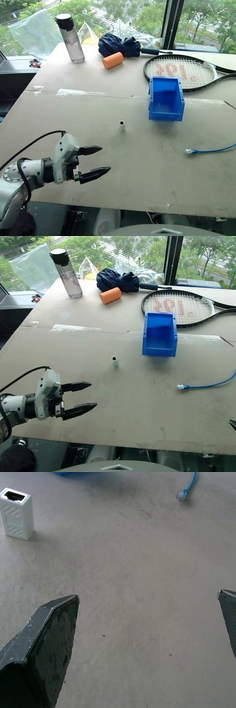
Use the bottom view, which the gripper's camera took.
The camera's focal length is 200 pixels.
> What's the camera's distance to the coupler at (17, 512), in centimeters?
About 17.0 cm.
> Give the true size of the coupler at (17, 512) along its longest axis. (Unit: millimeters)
About 42 mm.
